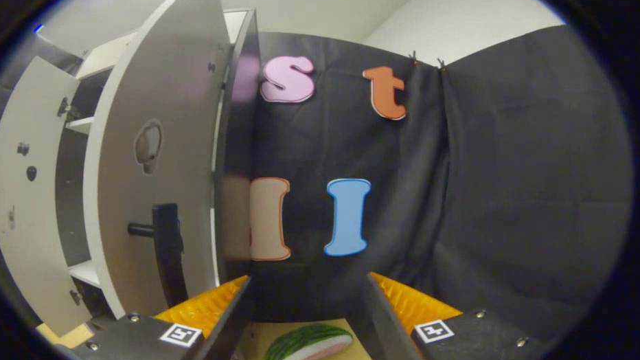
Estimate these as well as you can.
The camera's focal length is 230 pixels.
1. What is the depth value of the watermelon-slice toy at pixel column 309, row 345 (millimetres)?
Approximately 484 mm.
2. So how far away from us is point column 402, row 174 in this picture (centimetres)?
Approximately 84.0 cm.
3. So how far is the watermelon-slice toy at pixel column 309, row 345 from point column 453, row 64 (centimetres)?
Approximately 142.5 cm.
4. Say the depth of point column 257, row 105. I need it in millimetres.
Approximately 694 mm.
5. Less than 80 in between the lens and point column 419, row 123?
Yep.
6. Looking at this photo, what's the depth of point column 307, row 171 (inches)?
Approximately 29.4 in.
